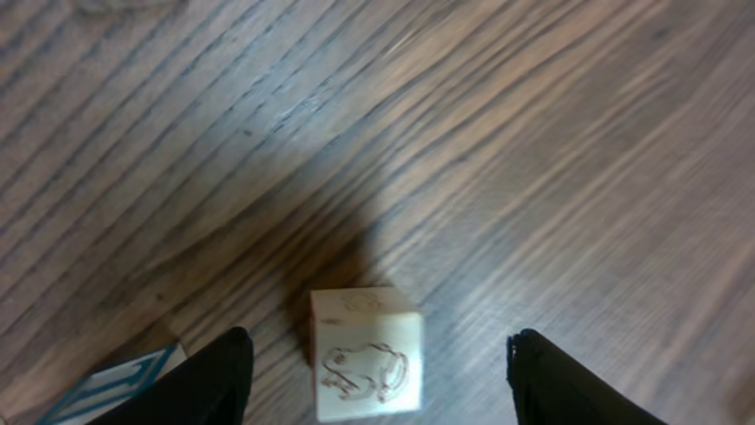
(1) Which way must you shift to be aligned with the blue-edged cube at 106,384: left or right?
A: right
B: left
Solution: B: left
(2) In camera terms, does the TCP go up or down to point at the blue-edged cube at 106,384?
A: up
B: down
Solution: B: down
(3) What distance along the pointing axis separates the jaws from the pale wooden block at 367,366?
Solution: 0.6 centimeters.
